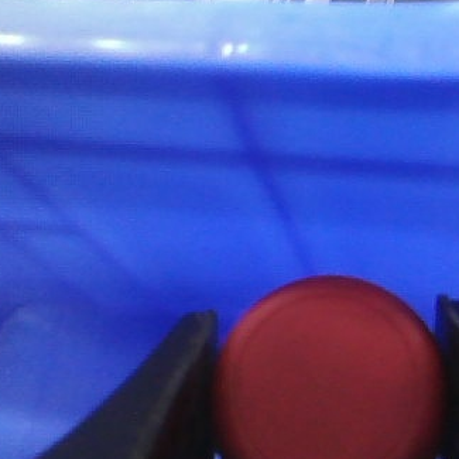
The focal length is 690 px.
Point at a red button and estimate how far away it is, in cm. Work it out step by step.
Position in the image: (328, 386)
Opposite edges: (215, 398), (444, 398)
Span in the image = 444 - 215 = 229 px
True span ≈ 3.2 cm
Distance from the camera = focal length × true span / span in the image = 690 × 3.2 / 229 = 9.6 cm
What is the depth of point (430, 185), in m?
0.134
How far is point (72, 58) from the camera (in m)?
0.117
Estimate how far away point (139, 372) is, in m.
0.092
